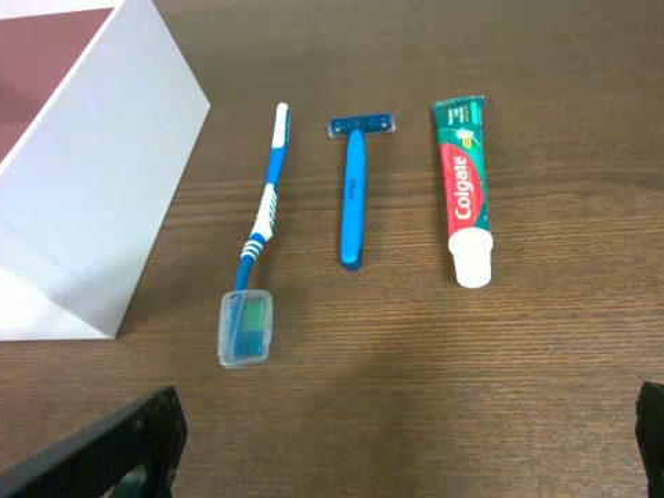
### Gripper's trailing side when heading for the toothbrush at <259, 237>, camera view: right or left?
right

### If you rotated the image a full 360 degrees, which side of the toothpaste tube at <464, 187> would the toothbrush at <259, 237> be on, right or left?
left

### From the camera's perspective, is 'to the right of the blue razor at <357, 187>' a wrong description of where the toothpaste tube at <464, 187> is?
no

